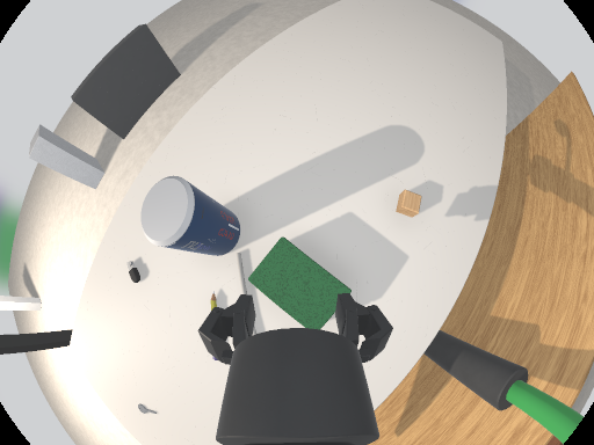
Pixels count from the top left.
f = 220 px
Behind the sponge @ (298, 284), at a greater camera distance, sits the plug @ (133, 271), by 2.1 inches.
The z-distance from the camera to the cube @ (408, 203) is 9.5 inches.
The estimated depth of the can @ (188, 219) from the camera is 6.4 inches.
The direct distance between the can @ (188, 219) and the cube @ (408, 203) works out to 9.5 inches.
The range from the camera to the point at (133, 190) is 12.7 inches.
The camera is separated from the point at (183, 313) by 10.4 inches.
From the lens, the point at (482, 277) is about 20.8 inches away.
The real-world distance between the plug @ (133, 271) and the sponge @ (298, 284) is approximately 10.7 inches.
